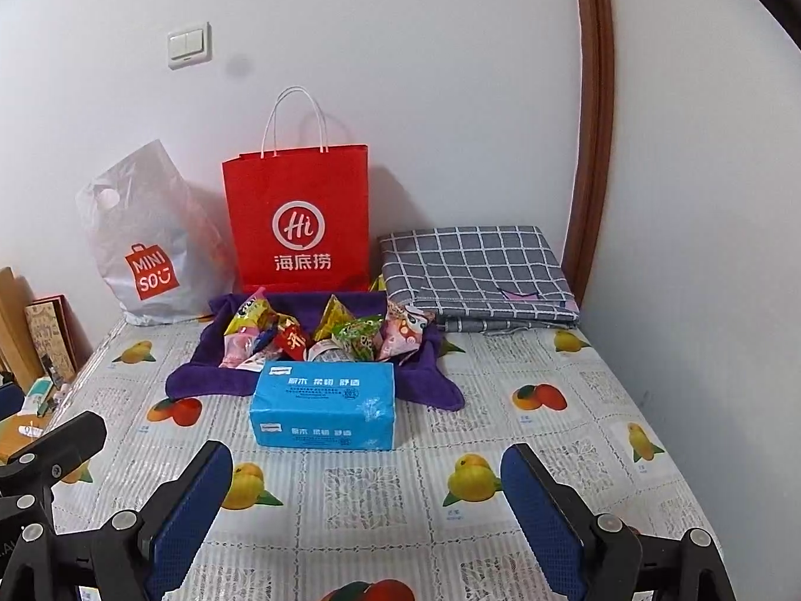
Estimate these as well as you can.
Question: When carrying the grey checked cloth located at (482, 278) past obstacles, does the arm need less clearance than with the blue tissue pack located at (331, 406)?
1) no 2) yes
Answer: 1)

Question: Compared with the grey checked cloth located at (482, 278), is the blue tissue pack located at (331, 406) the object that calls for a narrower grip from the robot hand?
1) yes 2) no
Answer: 1)

